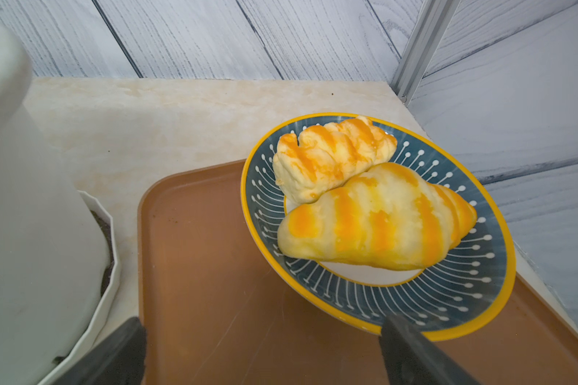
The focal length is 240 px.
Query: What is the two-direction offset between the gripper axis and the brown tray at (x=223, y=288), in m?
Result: 0.031 m left / 0.053 m down
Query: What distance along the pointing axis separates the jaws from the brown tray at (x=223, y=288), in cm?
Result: around 6.1 cm
